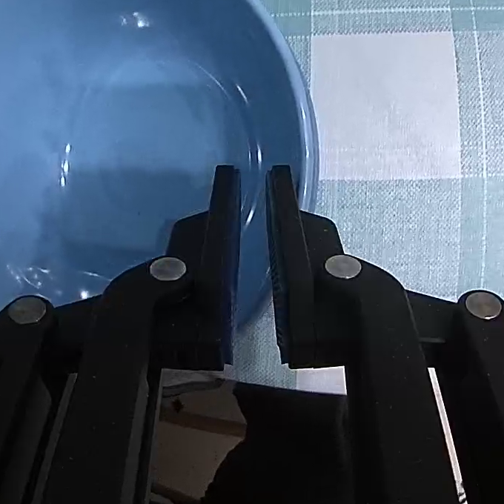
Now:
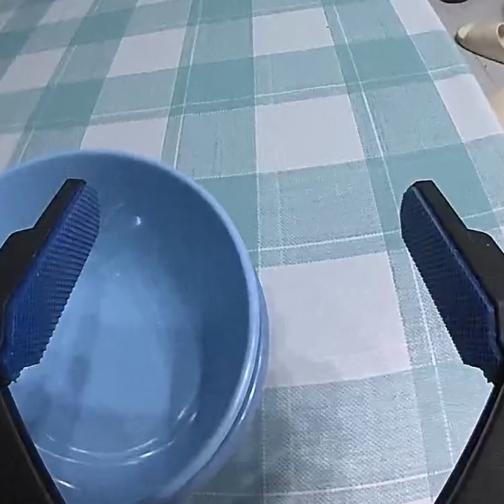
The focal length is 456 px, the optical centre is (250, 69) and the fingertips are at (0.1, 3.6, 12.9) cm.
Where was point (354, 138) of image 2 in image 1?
out of view
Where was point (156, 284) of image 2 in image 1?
[195, 68]
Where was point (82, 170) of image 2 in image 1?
out of view
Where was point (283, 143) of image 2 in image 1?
out of view
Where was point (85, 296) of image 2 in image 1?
[120, 82]
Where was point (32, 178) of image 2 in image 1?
out of view
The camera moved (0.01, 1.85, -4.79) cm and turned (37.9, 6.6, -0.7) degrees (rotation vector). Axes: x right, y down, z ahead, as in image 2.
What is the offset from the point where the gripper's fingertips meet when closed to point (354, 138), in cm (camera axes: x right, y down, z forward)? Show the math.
Same point in image 1: out of view, so can't triangulate
Depth by eye ≈ 33.0 cm
Right of the camera ≈ 7.7 cm
Down from the camera ≈ 5.1 cm
Offset = (right, down, depth) − fingertips = (7.7, 5.1, 33.0) − (0.1, 3.6, 12.9) = (7.6, 1.5, 20.1) cm
Would closing now pinch that exact spot? no
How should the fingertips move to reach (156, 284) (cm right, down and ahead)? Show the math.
Same point in image 1: (195, 68)
Lens distortion: too large to triangulate
Depth by eye ≈ 21.5 cm
Right of the camera ≈ -4.9 cm
Down from the camera ≈ 11.2 cm
Offset = (right, down, depth) − fingertips = (-4.9, 11.2, 21.5) − (0.1, 3.6, 12.9) = (-5.0, 7.6, 8.6) cm
Would closing now pinch that exact spot? no
